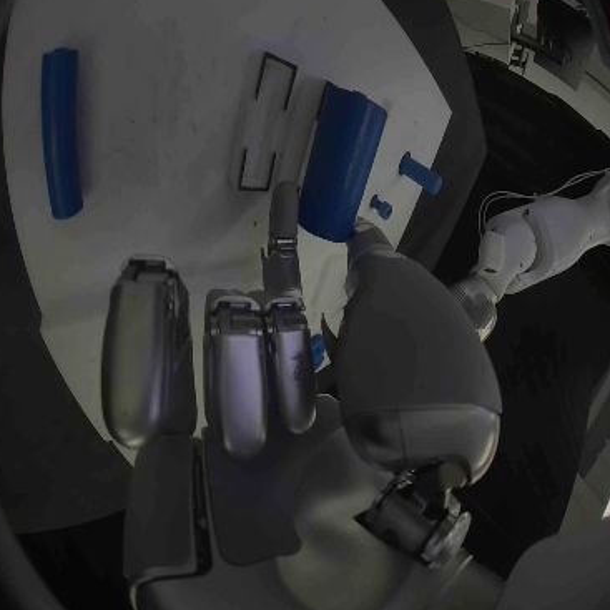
Operator: Need depth of the spot at (452, 172) from the camera. Report lengths in metres. Roughly is fine.
Robot: ~0.33 meters
Operator: Need depth of the spot at (125, 225) from the camera. Report lengths in metres. Roughly is fine.
Robot: ~0.09 meters
Operator: Need depth of the spot at (446, 220) from the camera. Report lengths in metres. Roughly is fine.
Robot: ~0.46 meters
Operator: Need depth of the spot at (431, 143) from the camera. Report lengths in metres. Roughly is fine.
Robot: ~0.22 meters
